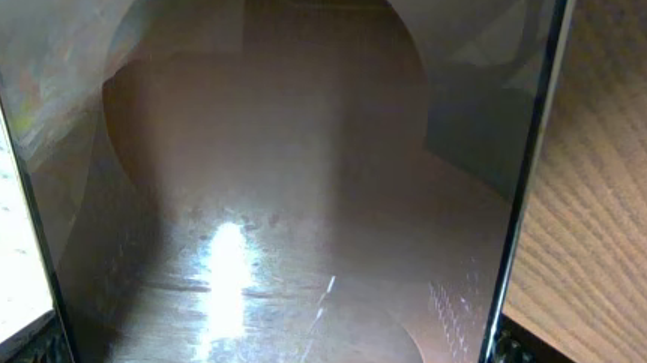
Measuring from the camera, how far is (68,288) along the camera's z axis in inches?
3.18

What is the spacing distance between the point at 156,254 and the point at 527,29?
6.4 centimetres

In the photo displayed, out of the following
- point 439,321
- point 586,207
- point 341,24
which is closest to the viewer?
point 341,24

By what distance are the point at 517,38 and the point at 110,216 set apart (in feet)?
0.211

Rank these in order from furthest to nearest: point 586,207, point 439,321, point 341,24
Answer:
1. point 586,207
2. point 439,321
3. point 341,24

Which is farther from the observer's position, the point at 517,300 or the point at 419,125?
the point at 517,300

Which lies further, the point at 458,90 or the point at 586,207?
the point at 586,207

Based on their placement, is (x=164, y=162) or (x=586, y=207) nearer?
(x=164, y=162)

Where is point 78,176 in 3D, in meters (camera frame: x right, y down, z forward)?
(-0.037, -0.001, 0.071)

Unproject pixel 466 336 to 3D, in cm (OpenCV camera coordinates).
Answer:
(2.5, 2.7, 8.7)

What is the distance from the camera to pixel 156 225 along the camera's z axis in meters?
0.075

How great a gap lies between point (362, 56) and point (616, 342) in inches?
6.11

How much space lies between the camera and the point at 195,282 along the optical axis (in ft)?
0.263

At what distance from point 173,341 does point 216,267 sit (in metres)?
0.019

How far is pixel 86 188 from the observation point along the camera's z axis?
7.2cm

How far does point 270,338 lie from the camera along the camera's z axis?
0.086m

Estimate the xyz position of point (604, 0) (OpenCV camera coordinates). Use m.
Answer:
(0.052, -0.034, 0.094)

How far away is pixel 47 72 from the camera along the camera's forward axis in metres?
0.064

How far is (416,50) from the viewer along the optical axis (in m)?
0.066

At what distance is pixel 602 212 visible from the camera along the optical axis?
129 mm

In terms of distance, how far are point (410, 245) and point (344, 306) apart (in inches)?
0.62

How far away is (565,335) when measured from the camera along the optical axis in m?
0.160
